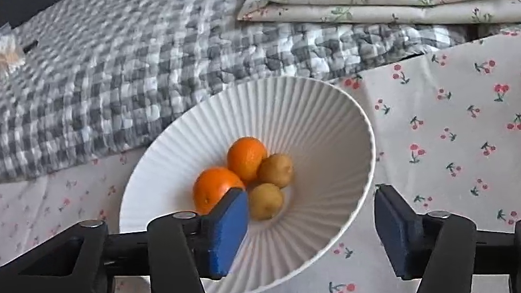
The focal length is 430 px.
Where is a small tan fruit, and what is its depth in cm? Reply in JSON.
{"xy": [264, 200], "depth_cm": 31.3}
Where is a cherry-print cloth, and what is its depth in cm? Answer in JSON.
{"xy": [500, 130], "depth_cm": 30.8}
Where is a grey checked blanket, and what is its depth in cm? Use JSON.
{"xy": [137, 47], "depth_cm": 49.2}
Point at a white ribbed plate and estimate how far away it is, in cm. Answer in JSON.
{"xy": [303, 117], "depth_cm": 36.4}
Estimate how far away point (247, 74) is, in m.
0.42
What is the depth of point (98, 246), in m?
0.08
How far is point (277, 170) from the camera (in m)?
0.33
